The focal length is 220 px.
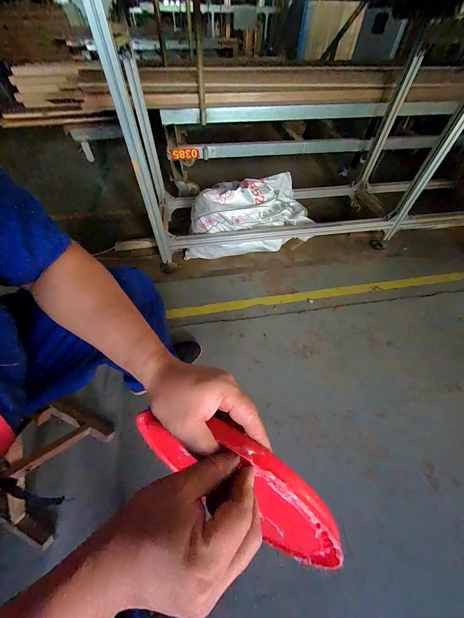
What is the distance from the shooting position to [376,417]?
673 mm

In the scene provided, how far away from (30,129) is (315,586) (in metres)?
2.812

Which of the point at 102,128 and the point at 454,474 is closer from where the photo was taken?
the point at 454,474

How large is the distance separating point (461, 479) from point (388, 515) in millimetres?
229

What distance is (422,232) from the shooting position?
3.598ft

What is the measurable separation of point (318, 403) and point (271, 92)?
1.057 metres

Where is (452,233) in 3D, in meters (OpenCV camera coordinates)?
(1.067, -0.366, 1.090)

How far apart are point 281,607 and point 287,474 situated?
0.567 meters

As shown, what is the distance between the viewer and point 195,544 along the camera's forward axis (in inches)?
6.07

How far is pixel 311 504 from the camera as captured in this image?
8.26 inches

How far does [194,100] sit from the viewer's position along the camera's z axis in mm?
936

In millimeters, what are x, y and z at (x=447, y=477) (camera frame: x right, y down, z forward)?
(560, 438, 585)

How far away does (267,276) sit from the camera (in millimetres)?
1023

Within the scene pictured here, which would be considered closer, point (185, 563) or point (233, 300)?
point (185, 563)

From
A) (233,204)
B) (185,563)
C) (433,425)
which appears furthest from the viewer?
(233,204)

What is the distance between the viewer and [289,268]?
1.047m

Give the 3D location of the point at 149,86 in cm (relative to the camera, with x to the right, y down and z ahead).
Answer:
(-40.1, -108.0, 108.8)

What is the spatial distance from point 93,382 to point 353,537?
2.671 feet

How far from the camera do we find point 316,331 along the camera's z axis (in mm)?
840

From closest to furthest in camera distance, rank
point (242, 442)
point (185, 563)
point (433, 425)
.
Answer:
point (185, 563), point (242, 442), point (433, 425)

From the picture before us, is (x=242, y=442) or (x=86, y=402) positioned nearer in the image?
(x=242, y=442)

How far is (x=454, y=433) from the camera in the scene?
25.19 inches

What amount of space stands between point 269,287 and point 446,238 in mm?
916
